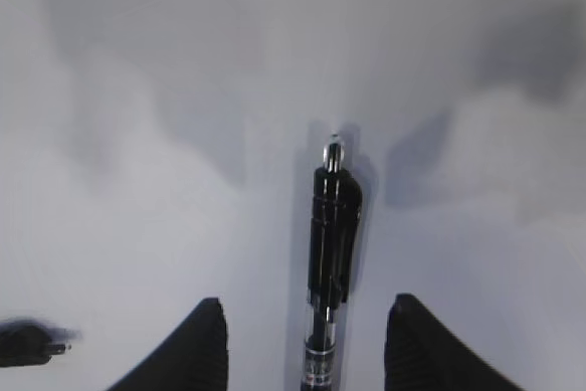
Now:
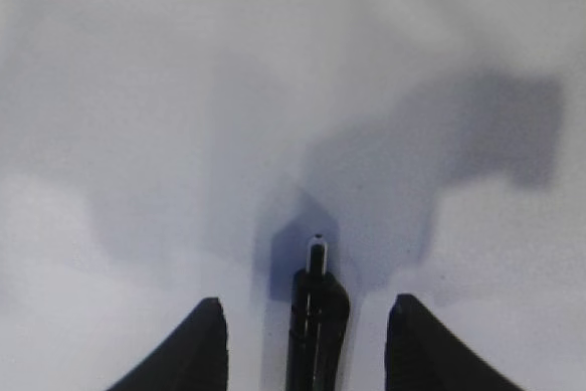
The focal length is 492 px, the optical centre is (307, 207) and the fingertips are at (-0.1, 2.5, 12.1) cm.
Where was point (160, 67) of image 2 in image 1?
out of view
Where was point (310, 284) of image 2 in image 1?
[327, 175]
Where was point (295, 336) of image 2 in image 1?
[316, 222]
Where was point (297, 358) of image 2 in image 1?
[317, 241]
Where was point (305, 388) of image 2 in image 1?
[324, 266]
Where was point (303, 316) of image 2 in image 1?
[322, 202]
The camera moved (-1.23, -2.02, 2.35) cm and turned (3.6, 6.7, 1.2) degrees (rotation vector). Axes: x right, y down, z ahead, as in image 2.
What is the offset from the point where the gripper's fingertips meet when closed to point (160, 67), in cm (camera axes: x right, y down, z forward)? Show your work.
Same point in image 1: out of view, so can't triangulate
Depth ≈ 12.0 cm
Right of the camera = (x − centre x) × depth / focal length = (160 − 307) × 12.0 / 492 = -3.6 cm
Down from the camera = (y − centre y) × depth / focal length = (67 − 207) × 12.0 / 492 = -3.4 cm
From the fingertips = (right, down, depth) − fingertips = (-3.6, -3.4, 12.0) − (-0.1, 2.5, 12.1) = (-3.5, -5.9, -0.1) cm
Is that point where the fingertips would close? no
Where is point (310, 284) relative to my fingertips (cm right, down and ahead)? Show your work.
Same point in image 1: (327, 175)
Lens distortion: small
Without the rotation = (327, 175) rotated by (-3.6, -6.7, -1.2) degrees = (269, 206)
Shift in y = 206 − 284 = -78 px
Pixels from centre = 206 − 207 = -1 px
Depth = (focal length × move down − pixels from centre × move ahead) / shift = (492 × (-2.02) − (-1) × 2.35) / (-78) = (-993.84 − (-2.35)) / (-78) = -991.49 / (-78) = 12.7 cm
Right of the camera = (x − centre x) × depth / focal length = (310 − 307) × 12.7 / 492 = 0.1 cm
Down from the camera = (y − centre y) × depth / focal length = (284 − 207) × 12.7 / 492 = 2.0 cm
From the fingertips = (right, down, depth) − fingertips = (0.1, 2.0, 12.7) − (-0.1, 2.5, 12.1) = (0.2, -0.5, 0.6) cm
Is that point where the fingertips would close? maybe
